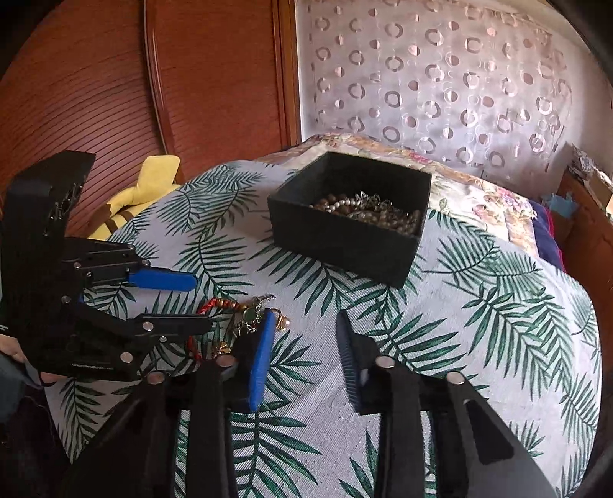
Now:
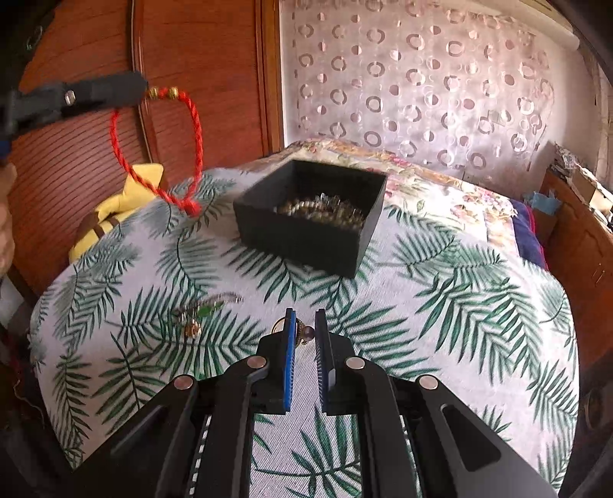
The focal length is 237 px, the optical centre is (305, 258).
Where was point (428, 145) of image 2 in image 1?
[447, 142]
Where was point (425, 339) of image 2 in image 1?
[474, 355]
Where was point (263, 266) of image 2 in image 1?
[300, 271]
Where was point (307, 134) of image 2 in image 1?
[324, 128]
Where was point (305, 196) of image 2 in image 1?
[340, 194]
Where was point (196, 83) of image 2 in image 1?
[213, 74]
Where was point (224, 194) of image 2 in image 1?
[249, 188]
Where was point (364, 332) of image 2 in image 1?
[415, 348]
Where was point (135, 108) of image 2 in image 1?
[149, 99]
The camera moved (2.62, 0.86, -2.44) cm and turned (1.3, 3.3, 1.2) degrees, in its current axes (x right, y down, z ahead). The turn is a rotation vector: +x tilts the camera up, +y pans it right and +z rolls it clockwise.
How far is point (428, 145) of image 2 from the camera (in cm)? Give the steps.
In image 1: (447, 142)
Lens distortion: too large to triangulate
Estimated depth ≈ 159.1 cm
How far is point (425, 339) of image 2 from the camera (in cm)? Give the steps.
In image 1: (474, 355)
Lens distortion: too large to triangulate
Estimated depth ≈ 16.4 cm
